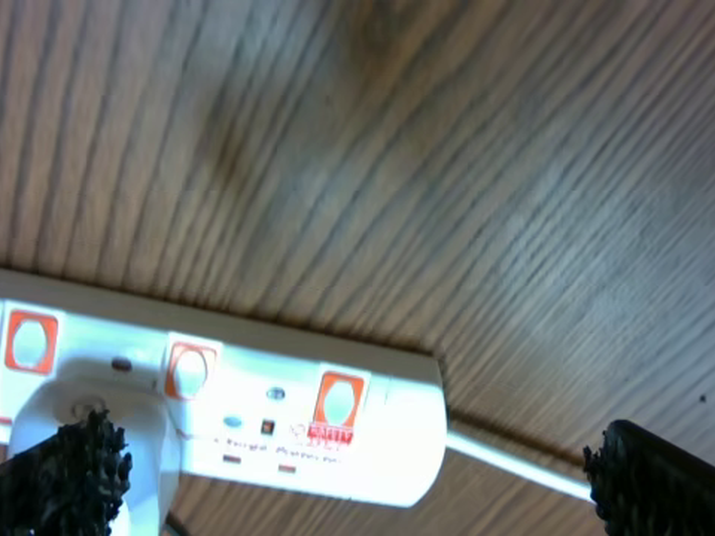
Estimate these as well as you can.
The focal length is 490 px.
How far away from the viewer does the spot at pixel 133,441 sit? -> Approximately 155 millimeters.
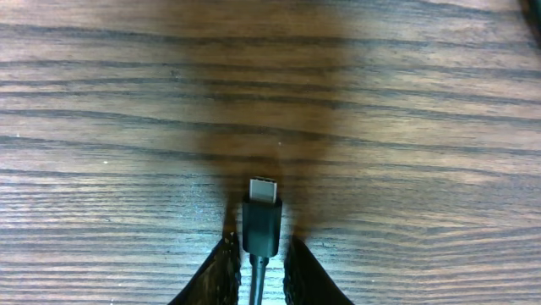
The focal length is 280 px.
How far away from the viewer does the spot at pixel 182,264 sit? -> Approximately 100 millimeters.
